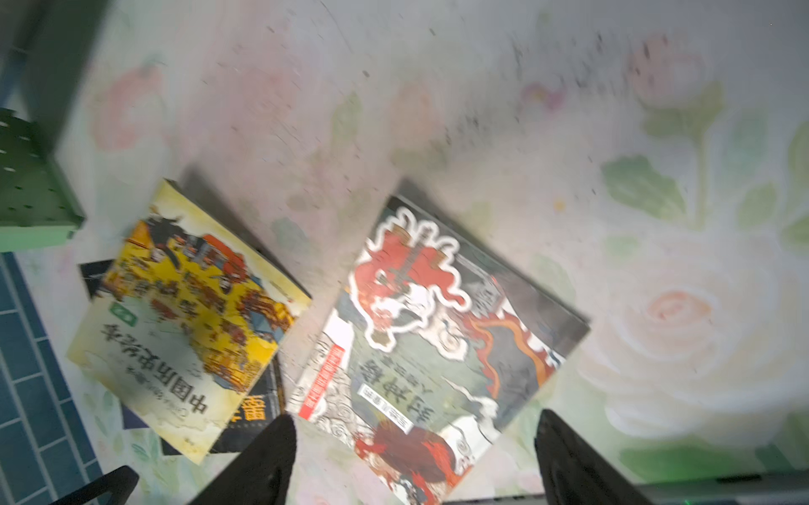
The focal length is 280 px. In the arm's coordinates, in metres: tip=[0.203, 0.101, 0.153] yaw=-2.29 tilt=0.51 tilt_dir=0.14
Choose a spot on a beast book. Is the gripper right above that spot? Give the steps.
Beast book: pixel (437, 327)
Spot straight below the gripper: (480, 305)
Offset right in the image ≈ -0.035 m
Offset up in the image ≈ -0.021 m
Image right, in the arm's axes = (cos(yaw), sin(yaw)) = (cos(-2.29), sin(-2.29)) = (-0.659, -0.752)
Image up, in the arm's axes = (-sin(yaw), cos(yaw)) = (0.752, -0.659)
Move = offset right * image right + offset up * image up = -0.035 * (-0.659, -0.752) + (-0.021) * (0.752, -0.659) = (0.007, 0.040) m
Target = tip + move = (0.203, 0.101) + (0.007, 0.040) = (0.210, 0.141) m
Length of the move = sqrt(0.007^2 + 0.040^2) = 0.041 m
Lined up (within 0.02 m)? 0.041 >= 0.02, so no
